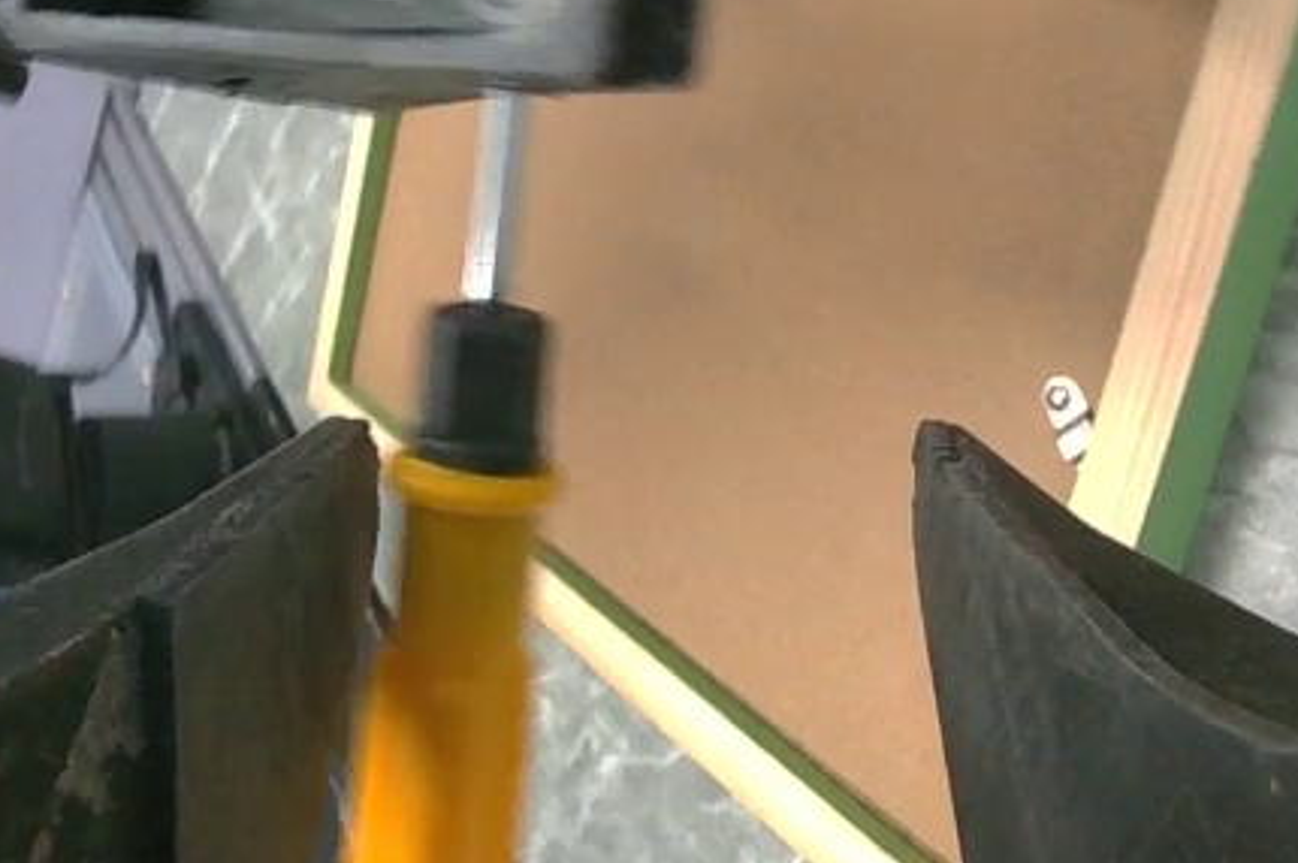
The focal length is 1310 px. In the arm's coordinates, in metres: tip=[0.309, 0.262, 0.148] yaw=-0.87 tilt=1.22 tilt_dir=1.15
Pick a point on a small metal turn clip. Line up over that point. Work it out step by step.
Small metal turn clip: at (1061, 408)
Spot straight below the gripper: (640, 447)
Error right in the image ≈ -0.032 m, after correcting for the viewing angle (in raw pixels, the point is right of the landing spot)
Error up in the image ≈ 0.009 m
Image right, in the arm's axes = (cos(yaw), sin(yaw)) = (cos(-0.87), sin(-0.87)) = (0.645, -0.764)
Image up, in the arm's axes = (-sin(yaw), cos(yaw)) = (0.764, 0.645)
Move = error right × image right + error up × image up = -0.032 × (0.645, -0.764) + 0.009 × (0.764, 0.645) = (-0.014, 0.030) m
New position = tip + move = (0.309, 0.262) + (-0.014, 0.030) = (0.295, 0.292) m
Length of the move = √((-0.014)² + 0.030²) = 0.033 m
Lined up to begin with (within 0.02 m)? 0.033 ≥ 0.02, so no
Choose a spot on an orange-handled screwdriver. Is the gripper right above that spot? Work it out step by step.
Orange-handled screwdriver: at (448, 713)
Spot straight below the gripper: (640, 447)
Error right in the image ≈ -0.002 m
Error up in the image ≈ -0.027 m
Image right, in the arm's axes = (cos(yaw), sin(yaw)) = (cos(-0.87), sin(-0.87)) = (0.645, -0.764)
Image up, in the arm's axes = (-sin(yaw), cos(yaw)) = (0.764, 0.645)
Move = error right × image right + error up × image up = -0.002 × (0.645, -0.764) + (-0.027) × (0.764, 0.645) = (-0.022, -0.016) m
New position = tip + move = (0.309, 0.262) + (-0.022, -0.016) = (0.287, 0.246) m
Length of the move = √((-0.022)² + (-0.016)²) = 0.027 m
Lined up (within 0.02 m)? 0.027 ≥ 0.02, so no
